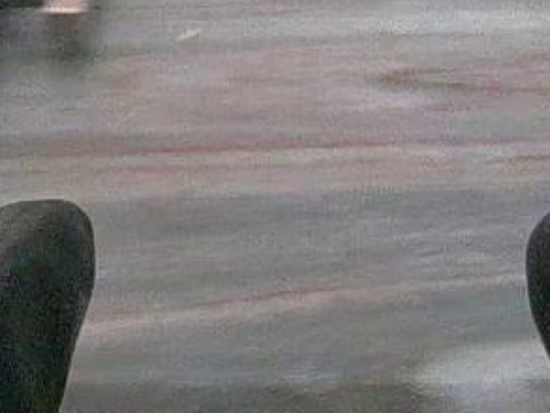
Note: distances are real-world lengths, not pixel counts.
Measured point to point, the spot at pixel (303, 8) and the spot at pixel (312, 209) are 111 mm apart.
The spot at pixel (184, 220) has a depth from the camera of 176 mm.
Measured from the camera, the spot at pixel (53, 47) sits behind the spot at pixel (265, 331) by 78 mm.
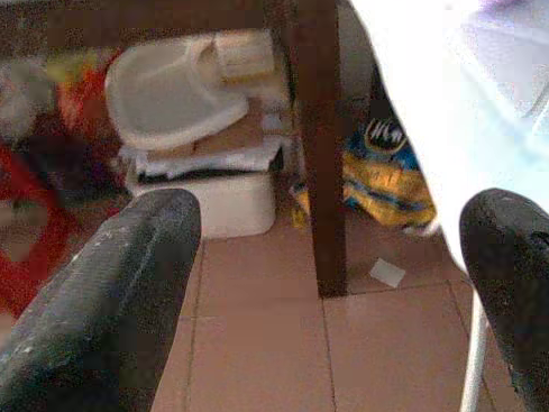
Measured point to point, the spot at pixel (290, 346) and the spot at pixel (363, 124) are 489 mm apart.
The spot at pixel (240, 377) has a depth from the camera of 883 mm.
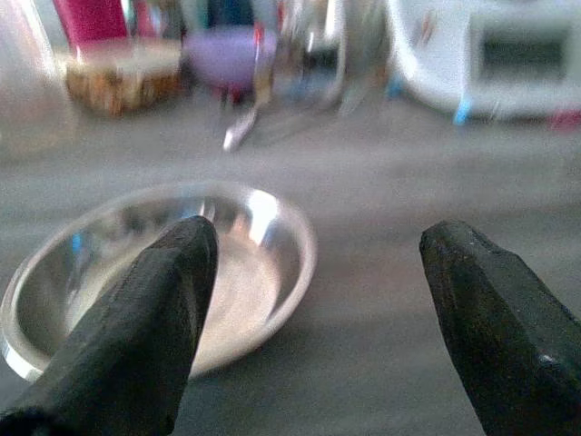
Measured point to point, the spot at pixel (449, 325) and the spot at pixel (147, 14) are 668 mm apart.
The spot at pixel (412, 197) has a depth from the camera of 280 mm.
